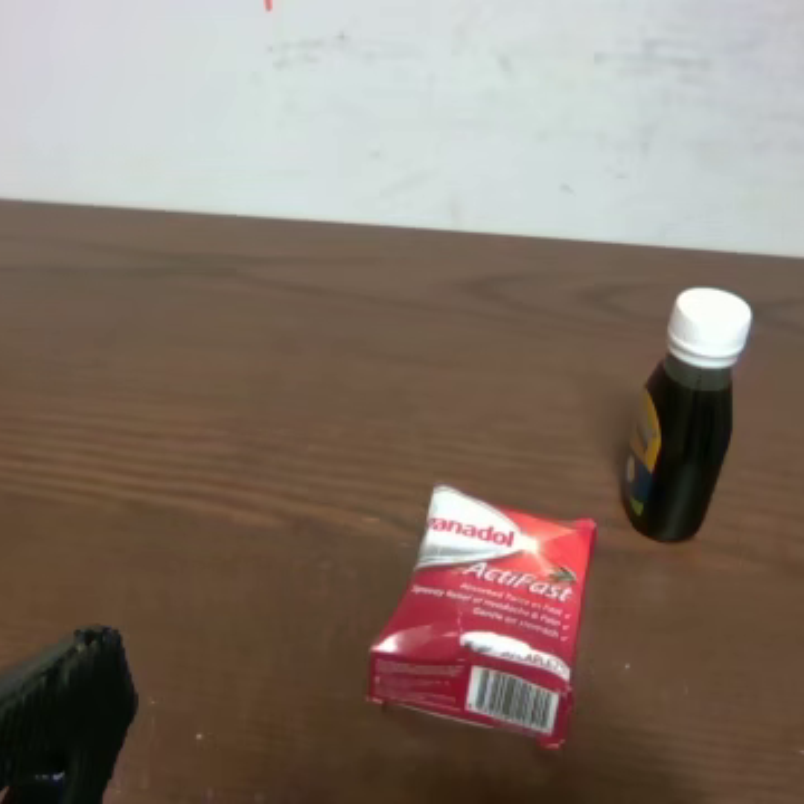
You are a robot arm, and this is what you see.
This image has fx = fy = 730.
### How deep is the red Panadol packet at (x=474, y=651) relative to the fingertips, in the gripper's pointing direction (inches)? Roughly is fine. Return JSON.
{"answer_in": 4}

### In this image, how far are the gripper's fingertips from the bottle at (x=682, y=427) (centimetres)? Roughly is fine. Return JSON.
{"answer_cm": 22}

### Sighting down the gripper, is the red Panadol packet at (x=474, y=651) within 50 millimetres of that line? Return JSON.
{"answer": false}

